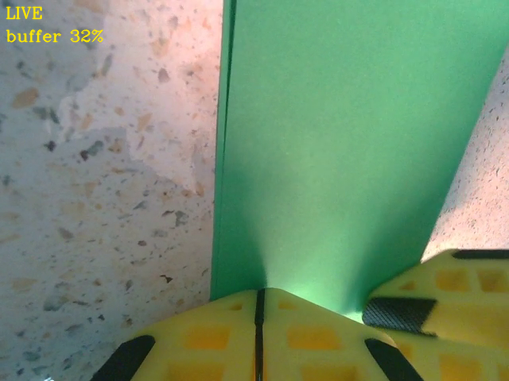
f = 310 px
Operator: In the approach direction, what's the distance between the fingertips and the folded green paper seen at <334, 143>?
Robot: 11 mm.
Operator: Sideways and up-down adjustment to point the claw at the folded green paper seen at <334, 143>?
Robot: 20 mm to the right, then 47 mm up.
